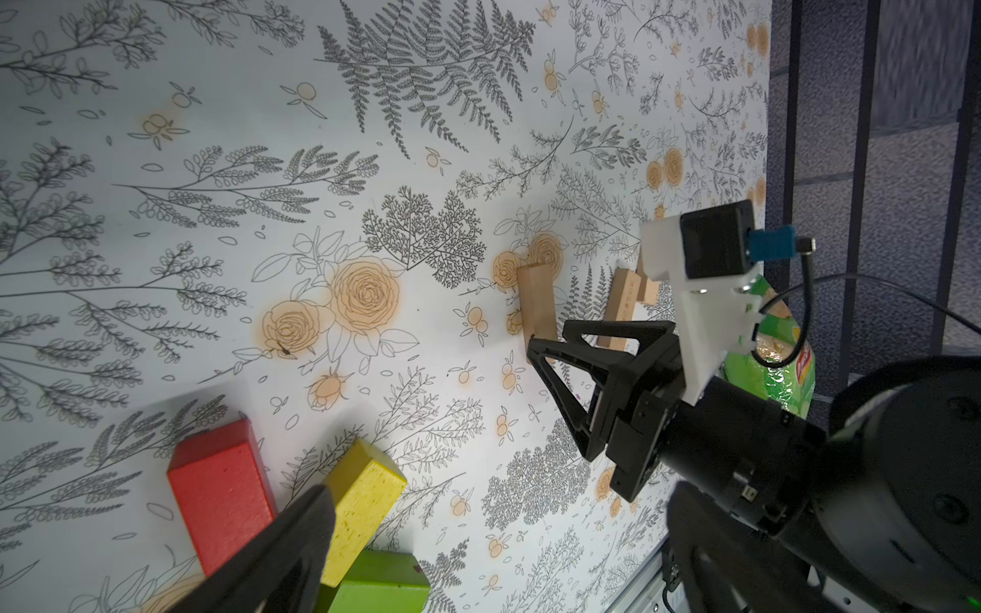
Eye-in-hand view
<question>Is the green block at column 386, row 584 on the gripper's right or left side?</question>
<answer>left</answer>
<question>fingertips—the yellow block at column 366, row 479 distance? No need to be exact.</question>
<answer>roughly 120 millimetres</answer>
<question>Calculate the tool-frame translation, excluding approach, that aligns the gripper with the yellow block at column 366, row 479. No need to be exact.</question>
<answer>left: 70 millimetres, down: 75 millimetres</answer>
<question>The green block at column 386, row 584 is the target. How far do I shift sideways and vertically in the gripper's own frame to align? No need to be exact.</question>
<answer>left: 63 millimetres, down: 138 millimetres</answer>
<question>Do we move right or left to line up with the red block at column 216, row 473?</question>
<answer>left</answer>
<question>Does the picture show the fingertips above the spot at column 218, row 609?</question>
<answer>yes</answer>
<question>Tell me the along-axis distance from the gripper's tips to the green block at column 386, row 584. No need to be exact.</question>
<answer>roughly 47 millimetres</answer>
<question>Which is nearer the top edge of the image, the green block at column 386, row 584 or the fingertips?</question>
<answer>the fingertips</answer>
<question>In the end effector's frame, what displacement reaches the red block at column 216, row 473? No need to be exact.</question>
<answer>left: 120 millimetres, down: 40 millimetres, forward: 39 millimetres</answer>
